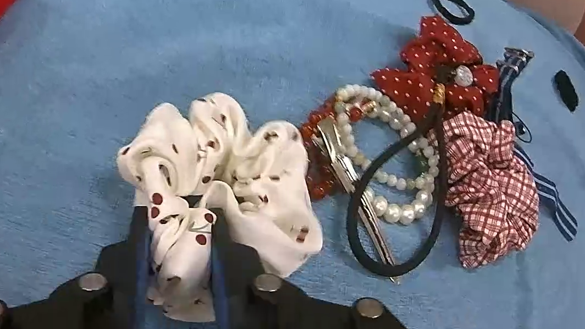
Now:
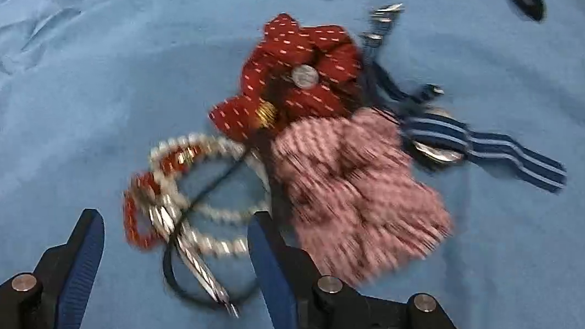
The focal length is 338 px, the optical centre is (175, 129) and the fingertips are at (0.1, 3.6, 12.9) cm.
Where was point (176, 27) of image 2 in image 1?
out of view
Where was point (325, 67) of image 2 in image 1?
[478, 75]
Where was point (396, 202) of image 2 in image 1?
[522, 200]
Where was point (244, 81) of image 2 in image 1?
[411, 57]
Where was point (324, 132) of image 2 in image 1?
[484, 128]
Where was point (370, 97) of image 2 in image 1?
[501, 114]
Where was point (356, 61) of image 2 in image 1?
[497, 80]
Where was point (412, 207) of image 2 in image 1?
[532, 208]
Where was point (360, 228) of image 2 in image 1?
[502, 214]
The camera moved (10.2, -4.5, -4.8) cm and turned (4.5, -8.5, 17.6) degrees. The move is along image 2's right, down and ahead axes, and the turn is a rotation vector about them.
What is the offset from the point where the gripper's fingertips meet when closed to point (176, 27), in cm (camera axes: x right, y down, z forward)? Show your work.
Same point in image 1: out of view, so can't triangulate
Estimated depth ≈ 26.1 cm
Right of the camera ≈ 0.1 cm
Down from the camera ≈ -8.1 cm
From the fingertips = (right, down, depth) - fingertips = (0.1, -8.1, 26.1) - (0.1, 3.6, 12.9) = (0.0, -11.7, 13.2) cm
If I closed now, would that point be between the fingertips? no
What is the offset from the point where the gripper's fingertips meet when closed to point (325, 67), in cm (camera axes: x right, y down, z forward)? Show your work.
Same point in image 1: (478, 75)
Lens distortion: too large to triangulate
Estimated depth ≈ 16.2 cm
Right of the camera ≈ 7.8 cm
Down from the camera ≈ -3.2 cm
From the fingertips = (right, down, depth) - fingertips = (7.8, -3.2, 16.2) - (0.1, 3.6, 12.9) = (7.7, -6.8, 3.3) cm
If I closed now, would that point be between the fingertips? no
